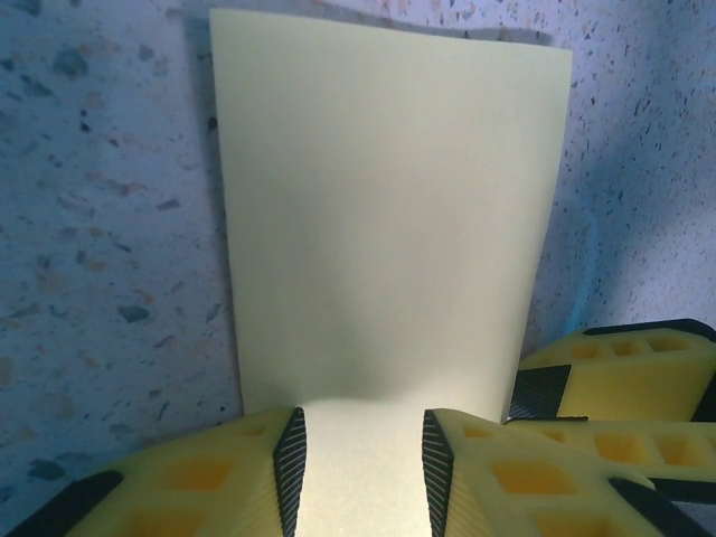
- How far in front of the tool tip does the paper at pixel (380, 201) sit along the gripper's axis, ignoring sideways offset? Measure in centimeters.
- 2.0 centimeters
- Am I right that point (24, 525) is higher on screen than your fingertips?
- No
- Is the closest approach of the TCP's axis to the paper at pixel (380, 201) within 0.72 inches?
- No
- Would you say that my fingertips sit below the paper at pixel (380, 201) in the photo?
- Yes
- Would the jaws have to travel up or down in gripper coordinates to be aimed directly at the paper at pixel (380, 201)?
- Up
